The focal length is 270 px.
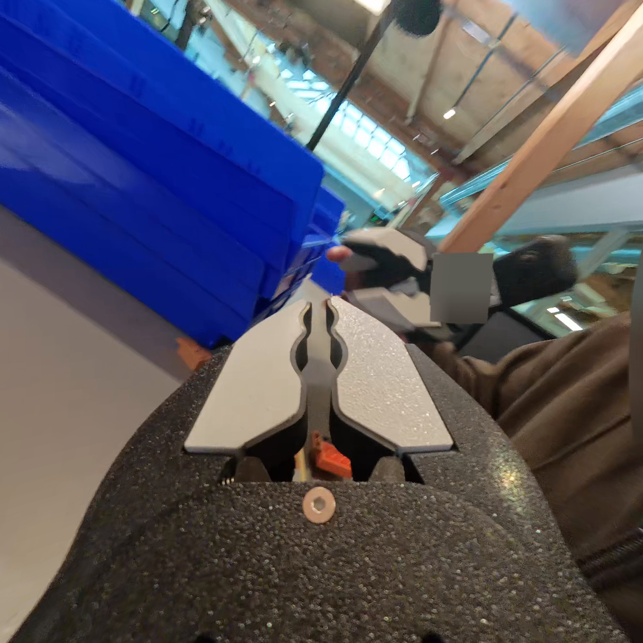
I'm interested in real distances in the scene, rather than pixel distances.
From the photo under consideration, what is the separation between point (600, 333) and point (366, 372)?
0.37 m

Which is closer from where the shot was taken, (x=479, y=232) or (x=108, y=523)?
(x=108, y=523)

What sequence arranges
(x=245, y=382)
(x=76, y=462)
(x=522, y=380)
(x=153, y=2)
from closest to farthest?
(x=245, y=382) < (x=76, y=462) < (x=522, y=380) < (x=153, y=2)

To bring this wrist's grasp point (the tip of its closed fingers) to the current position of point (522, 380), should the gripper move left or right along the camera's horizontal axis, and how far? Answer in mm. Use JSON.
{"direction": "right", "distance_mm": 268}

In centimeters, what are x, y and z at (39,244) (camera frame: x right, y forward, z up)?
(-23.2, 22.1, 6.3)

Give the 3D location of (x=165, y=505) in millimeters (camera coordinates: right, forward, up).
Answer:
(-31, 53, -36)

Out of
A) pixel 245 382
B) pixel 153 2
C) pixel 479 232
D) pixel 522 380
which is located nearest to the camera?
pixel 245 382

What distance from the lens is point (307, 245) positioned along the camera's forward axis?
0.23 metres

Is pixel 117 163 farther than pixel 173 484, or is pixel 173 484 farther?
pixel 117 163

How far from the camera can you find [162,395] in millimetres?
183

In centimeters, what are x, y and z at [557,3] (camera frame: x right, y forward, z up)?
(124.8, 142.5, 168.0)

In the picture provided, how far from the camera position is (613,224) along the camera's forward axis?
2.46m

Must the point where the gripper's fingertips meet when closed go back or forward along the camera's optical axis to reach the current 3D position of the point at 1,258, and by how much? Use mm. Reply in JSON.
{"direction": "forward", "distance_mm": 46}

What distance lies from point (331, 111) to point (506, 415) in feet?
5.08

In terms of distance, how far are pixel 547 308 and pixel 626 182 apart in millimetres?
1501

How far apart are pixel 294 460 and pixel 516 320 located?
34.44 inches

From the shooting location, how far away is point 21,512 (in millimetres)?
107

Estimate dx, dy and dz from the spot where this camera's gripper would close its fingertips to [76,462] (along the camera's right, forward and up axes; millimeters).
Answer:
(-116, -15, -77)

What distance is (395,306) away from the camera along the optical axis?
18.3 centimetres

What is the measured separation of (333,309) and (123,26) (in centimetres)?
22.5

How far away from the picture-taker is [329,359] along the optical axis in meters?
0.38

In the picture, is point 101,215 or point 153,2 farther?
point 153,2

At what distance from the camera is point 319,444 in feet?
0.70

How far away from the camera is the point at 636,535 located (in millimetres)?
184

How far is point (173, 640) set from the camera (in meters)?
0.04

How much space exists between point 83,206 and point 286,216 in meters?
0.17

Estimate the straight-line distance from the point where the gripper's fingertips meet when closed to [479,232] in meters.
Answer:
1.76
